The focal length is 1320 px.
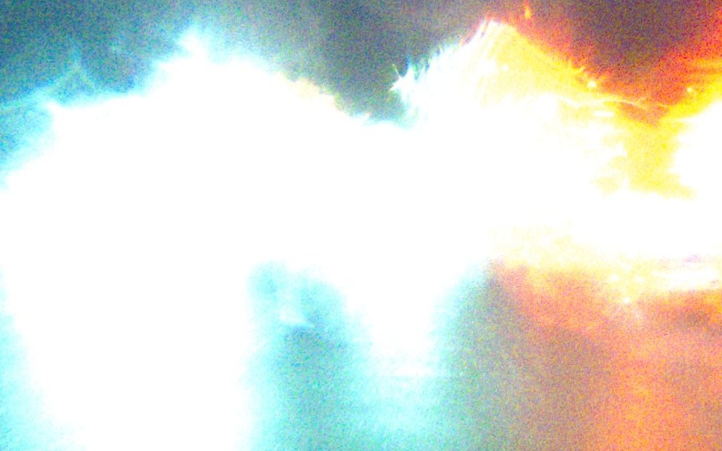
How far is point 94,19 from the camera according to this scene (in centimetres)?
4437

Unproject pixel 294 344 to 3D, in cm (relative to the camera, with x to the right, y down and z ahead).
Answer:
(-55, 95, 1129)

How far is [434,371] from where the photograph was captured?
995cm

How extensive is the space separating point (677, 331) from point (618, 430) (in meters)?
5.09

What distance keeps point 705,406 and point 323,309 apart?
251 inches

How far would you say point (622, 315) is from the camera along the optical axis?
1282 cm

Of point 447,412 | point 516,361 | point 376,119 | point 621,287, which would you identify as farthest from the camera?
point 376,119

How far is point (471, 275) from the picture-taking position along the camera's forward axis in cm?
1757

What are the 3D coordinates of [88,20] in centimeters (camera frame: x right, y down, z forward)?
(-882, -637, 4431)

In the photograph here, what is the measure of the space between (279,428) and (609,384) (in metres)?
2.62

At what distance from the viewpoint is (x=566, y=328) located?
12.4 metres

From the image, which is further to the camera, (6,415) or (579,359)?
(579,359)

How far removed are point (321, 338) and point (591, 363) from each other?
2485 mm

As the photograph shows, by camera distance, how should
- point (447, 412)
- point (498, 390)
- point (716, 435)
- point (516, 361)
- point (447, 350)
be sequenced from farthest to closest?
point (447, 350)
point (516, 361)
point (498, 390)
point (447, 412)
point (716, 435)

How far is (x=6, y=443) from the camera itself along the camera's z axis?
7.61m

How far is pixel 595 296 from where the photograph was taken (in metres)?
12.8

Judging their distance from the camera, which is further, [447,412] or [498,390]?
[498,390]

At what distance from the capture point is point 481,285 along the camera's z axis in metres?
17.0

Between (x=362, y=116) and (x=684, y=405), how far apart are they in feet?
214

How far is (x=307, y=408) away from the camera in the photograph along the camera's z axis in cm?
851

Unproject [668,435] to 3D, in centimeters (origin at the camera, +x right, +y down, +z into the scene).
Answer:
(175, 115, 746)

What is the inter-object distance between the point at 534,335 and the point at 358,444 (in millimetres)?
4890

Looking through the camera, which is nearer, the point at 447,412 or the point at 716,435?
the point at 716,435
